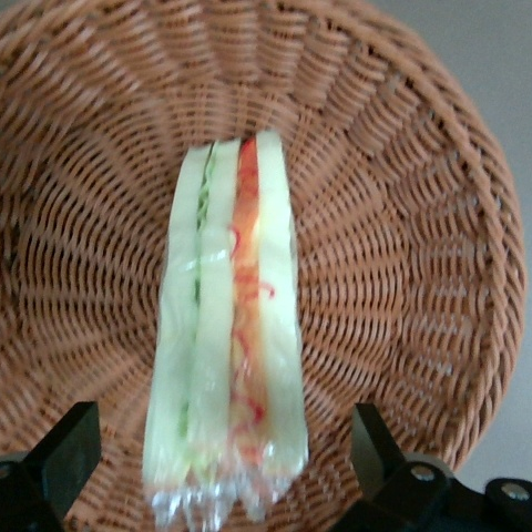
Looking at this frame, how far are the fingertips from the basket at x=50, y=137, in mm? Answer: 158 mm, roughly.
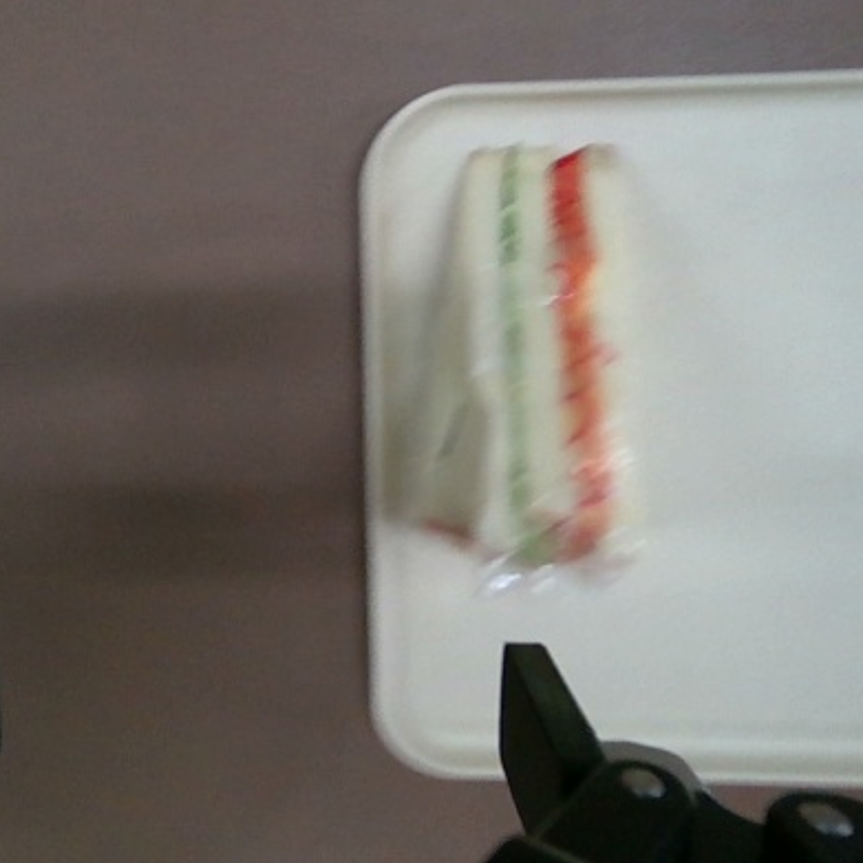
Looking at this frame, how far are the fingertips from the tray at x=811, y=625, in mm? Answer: 266 mm, roughly.
